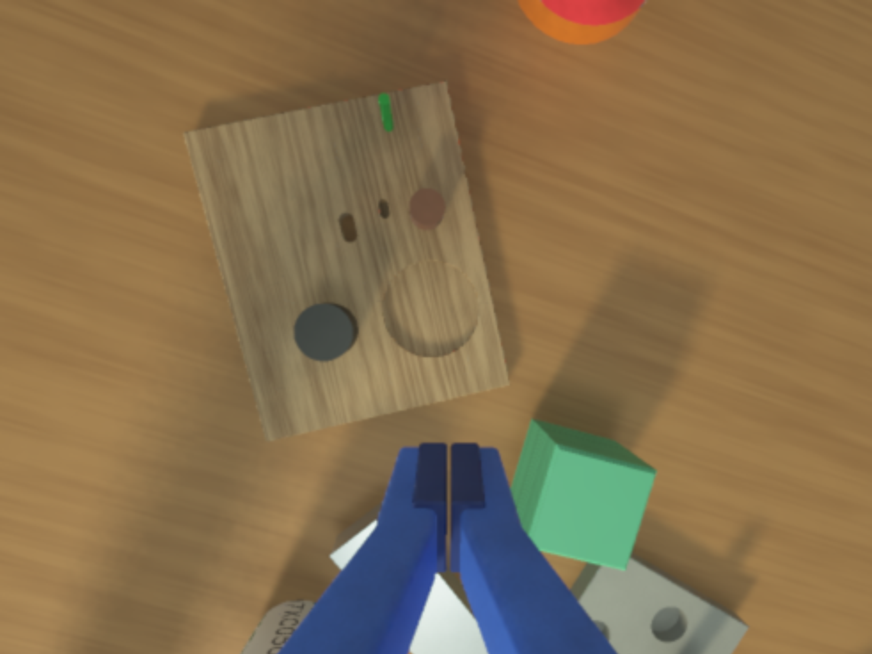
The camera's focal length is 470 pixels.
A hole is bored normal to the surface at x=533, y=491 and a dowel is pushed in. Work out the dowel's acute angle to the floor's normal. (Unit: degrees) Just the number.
89

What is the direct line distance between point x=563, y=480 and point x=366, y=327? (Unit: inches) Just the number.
4.2

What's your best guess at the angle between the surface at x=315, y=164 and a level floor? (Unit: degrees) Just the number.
0

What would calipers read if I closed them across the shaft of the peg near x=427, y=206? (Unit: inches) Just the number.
0.6

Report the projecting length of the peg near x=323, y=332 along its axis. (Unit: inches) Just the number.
0.7

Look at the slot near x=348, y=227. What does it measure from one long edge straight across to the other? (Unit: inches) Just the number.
0.3

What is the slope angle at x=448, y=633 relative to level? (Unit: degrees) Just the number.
0

